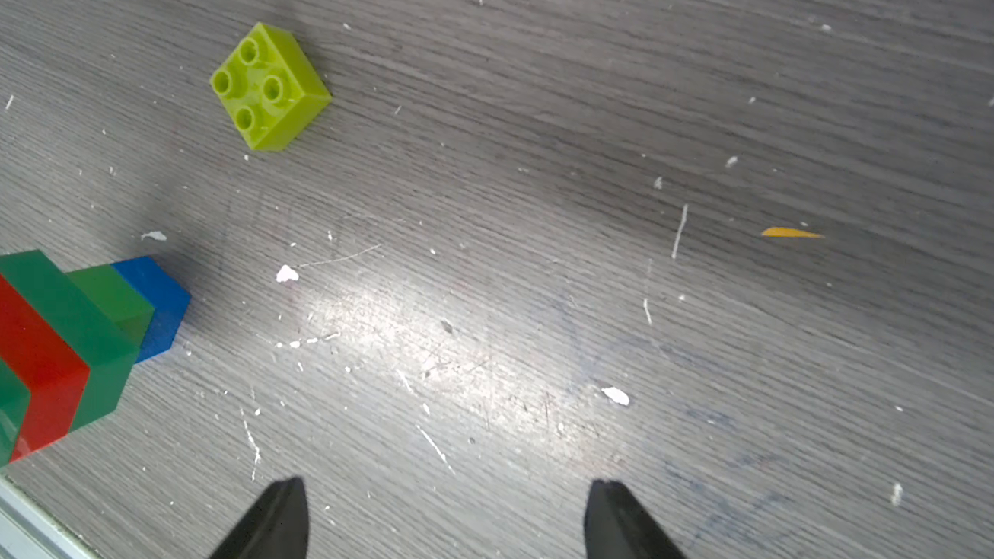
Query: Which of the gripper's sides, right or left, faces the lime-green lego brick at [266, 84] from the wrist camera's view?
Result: Left.
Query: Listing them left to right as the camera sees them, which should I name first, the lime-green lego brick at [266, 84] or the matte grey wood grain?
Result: The lime-green lego brick.
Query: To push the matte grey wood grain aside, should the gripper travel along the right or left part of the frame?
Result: Right.
